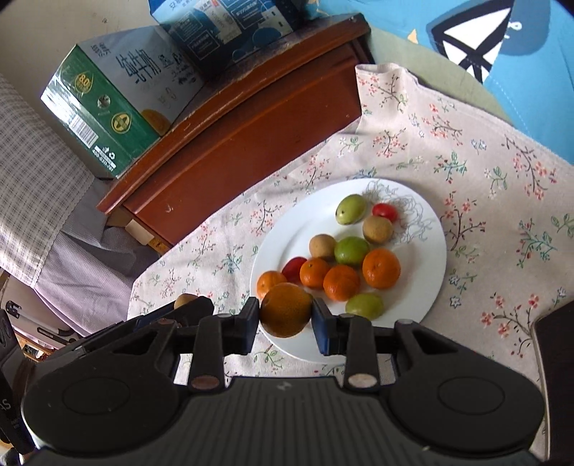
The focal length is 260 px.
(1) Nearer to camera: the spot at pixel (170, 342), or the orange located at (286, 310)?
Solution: spot at pixel (170, 342)
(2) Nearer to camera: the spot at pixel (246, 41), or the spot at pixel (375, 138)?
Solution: spot at pixel (375, 138)
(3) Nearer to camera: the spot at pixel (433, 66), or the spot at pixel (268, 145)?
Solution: spot at pixel (433, 66)
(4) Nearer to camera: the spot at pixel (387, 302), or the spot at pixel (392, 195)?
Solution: spot at pixel (387, 302)
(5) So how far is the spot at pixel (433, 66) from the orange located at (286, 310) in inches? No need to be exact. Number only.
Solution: 10
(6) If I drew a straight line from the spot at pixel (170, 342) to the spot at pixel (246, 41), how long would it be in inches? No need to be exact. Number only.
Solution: 22
